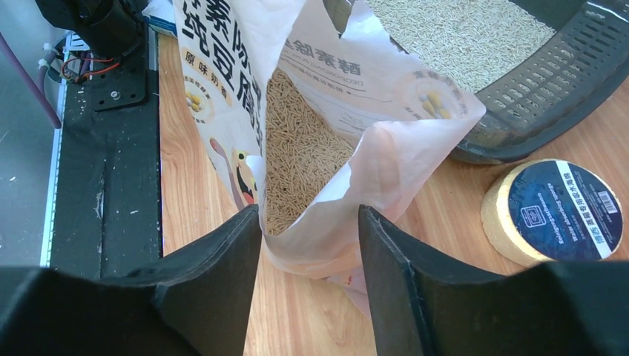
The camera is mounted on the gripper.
Prompt: How far is the dark blue label from my fingertips?
[A] 0.270 m [B] 0.124 m
Response: A

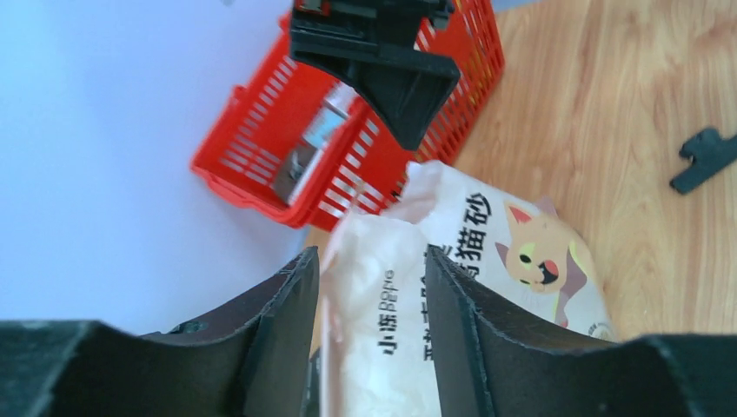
Prompt: How far is the small black clip near <710, 151> from my fingertips?
[A] 0.443 m [B] 0.259 m
Response: A

